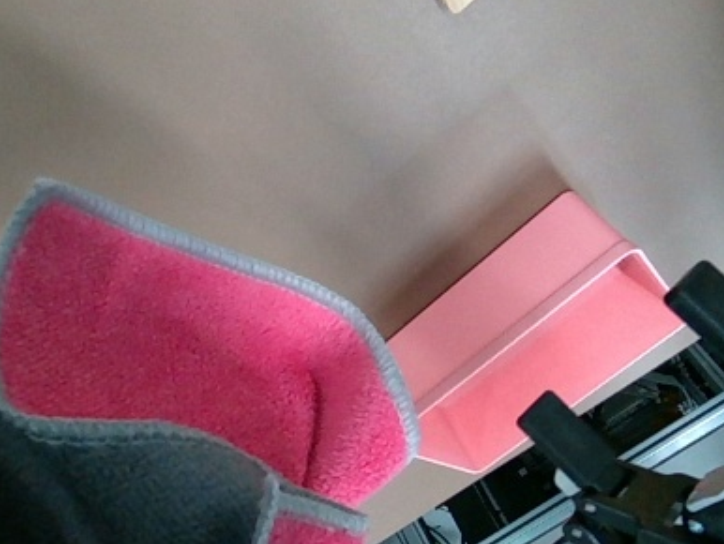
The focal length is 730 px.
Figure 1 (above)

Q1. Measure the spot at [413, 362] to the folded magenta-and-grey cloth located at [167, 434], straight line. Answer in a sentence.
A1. I get 25.6 inches.

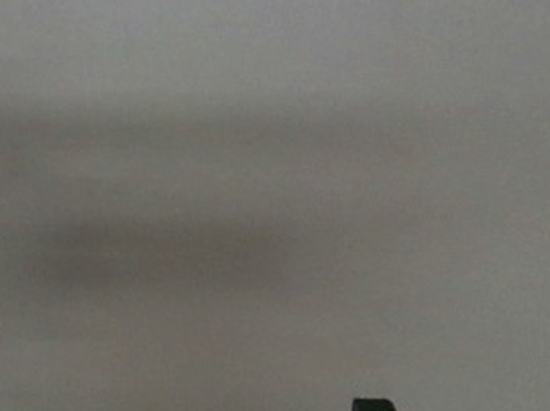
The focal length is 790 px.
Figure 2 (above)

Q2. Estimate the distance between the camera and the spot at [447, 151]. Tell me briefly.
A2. Estimated at 21.7 inches.

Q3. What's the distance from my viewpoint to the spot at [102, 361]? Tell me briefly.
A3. Maybe 22.6 inches.

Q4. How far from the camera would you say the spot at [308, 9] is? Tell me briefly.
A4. 20.1 inches or so.

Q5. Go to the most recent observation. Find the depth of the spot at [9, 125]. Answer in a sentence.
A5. The spot at [9, 125] sits about 20.3 inches away.

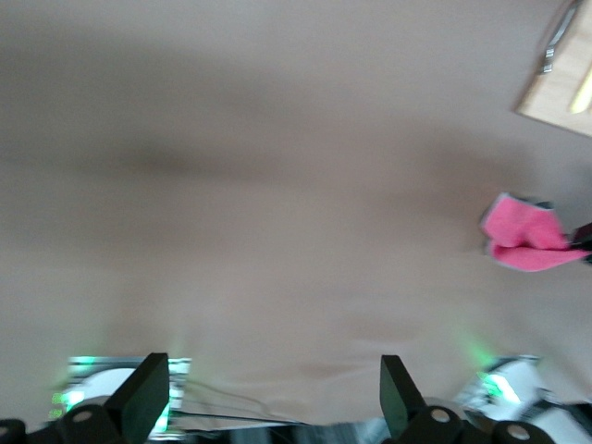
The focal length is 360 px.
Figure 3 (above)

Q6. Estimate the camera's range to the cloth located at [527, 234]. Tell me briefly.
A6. 26.2 inches.

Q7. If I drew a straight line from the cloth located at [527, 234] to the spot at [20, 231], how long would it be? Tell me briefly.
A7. Somewhere around 32.4 inches.

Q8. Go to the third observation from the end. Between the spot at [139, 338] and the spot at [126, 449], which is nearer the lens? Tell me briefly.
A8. Going with the spot at [126, 449].

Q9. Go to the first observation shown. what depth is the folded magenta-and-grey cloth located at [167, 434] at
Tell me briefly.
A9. Depth: 6.2 inches.

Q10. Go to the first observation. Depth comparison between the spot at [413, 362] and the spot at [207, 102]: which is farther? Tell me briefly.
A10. The spot at [413, 362].

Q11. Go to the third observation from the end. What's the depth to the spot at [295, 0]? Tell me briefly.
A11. About 18.9 inches from the camera.

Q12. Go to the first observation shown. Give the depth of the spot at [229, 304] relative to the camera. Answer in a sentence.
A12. It's 8.0 inches away.

